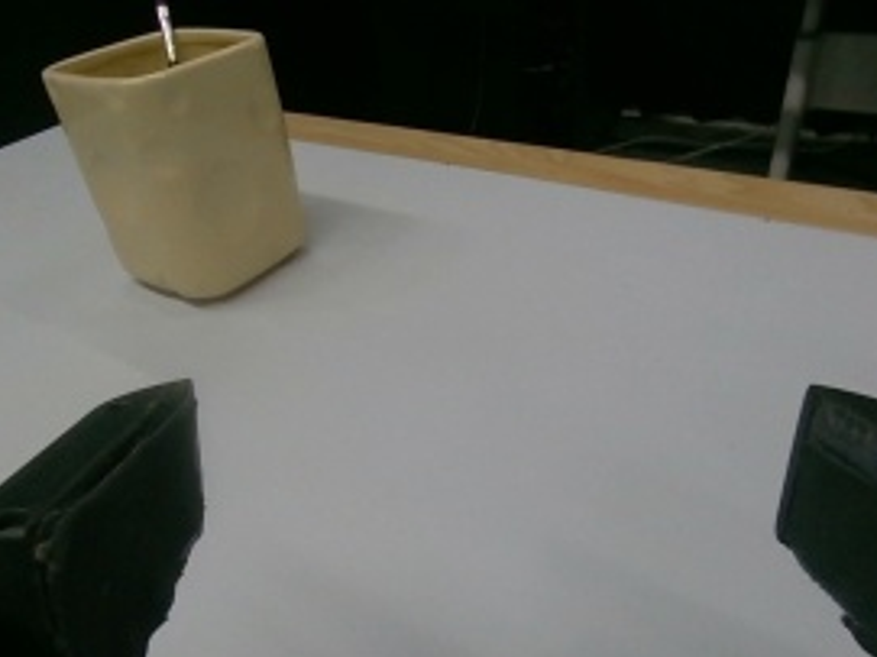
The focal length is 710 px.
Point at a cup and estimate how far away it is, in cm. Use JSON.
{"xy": [176, 131], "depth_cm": 30.0}
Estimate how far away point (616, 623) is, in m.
0.194
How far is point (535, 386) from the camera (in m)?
0.277
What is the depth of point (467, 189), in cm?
43.3
